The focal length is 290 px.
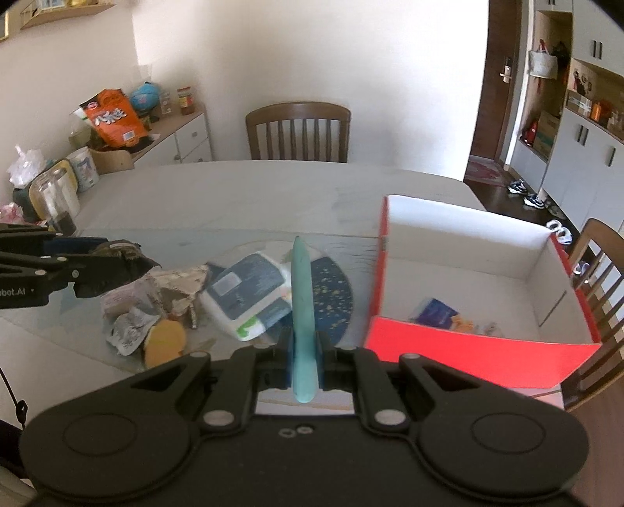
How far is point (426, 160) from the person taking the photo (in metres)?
1.241

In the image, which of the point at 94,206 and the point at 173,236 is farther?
the point at 94,206

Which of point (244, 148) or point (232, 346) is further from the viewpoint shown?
point (244, 148)

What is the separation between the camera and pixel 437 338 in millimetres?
230

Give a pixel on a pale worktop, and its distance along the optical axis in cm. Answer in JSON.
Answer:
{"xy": [242, 195], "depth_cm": 59.5}

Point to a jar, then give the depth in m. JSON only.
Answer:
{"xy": [185, 100], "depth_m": 1.091}

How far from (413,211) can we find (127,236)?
0.533 meters

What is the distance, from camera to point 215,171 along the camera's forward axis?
0.690 meters

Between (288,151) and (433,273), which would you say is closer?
(433,273)

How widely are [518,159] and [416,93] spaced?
2.043 meters

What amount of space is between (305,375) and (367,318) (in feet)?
0.837

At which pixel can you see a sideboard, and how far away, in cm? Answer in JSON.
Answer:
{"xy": [183, 137], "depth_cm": 105.8}

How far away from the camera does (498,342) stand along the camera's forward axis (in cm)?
21.0

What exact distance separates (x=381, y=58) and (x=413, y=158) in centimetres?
50.3

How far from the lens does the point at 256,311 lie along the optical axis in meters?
0.337

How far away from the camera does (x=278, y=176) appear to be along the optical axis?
0.646 m

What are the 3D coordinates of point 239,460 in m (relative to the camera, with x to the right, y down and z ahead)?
(-0.012, 0.035, 0.043)

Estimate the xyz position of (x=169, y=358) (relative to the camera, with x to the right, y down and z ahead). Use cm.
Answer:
(-14.8, 10.0, 28.4)

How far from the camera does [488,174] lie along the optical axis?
2.301m

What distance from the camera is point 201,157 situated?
4.067 feet

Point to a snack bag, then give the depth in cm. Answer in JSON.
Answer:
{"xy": [115, 117], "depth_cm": 68.2}
